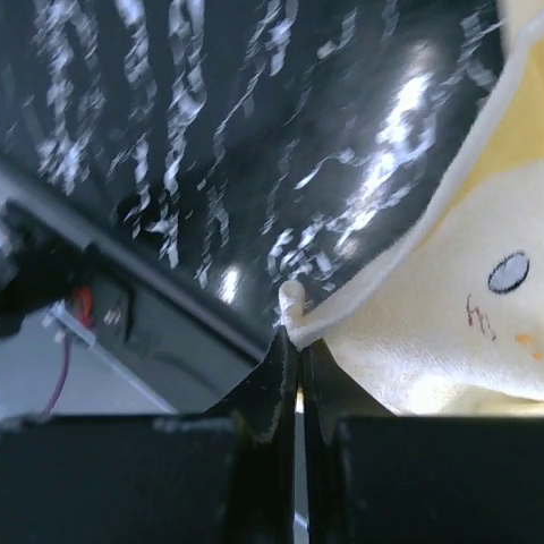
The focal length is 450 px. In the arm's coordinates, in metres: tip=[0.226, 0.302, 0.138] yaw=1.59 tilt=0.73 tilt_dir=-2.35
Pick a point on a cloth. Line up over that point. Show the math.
Cloth: pixel (527, 227)
Where the gripper would land: (423, 240)
Error right in the picture ≈ 0.053 m
Error up in the picture ≈ 0.018 m
Picture right, in the arm's axes = (cos(yaw), sin(yaw)) = (cos(1.59), sin(1.59)) = (-0.019, 1.000)
Picture up, in the arm's axes = (-sin(yaw), cos(yaw)) = (-1.000, -0.019)
Move = error right × picture right + error up × picture up = 0.053 × (-0.019, 1.000) + 0.018 × (-1.000, -0.019) = (-0.019, 0.053) m
Target = tip + move = (0.226, 0.302) + (-0.019, 0.053) = (0.207, 0.355) m
Length of the move = √((-0.019)² + 0.053²) = 0.056 m
Already lined up (within 0.02 m)? 0.056 ≥ 0.02, so no
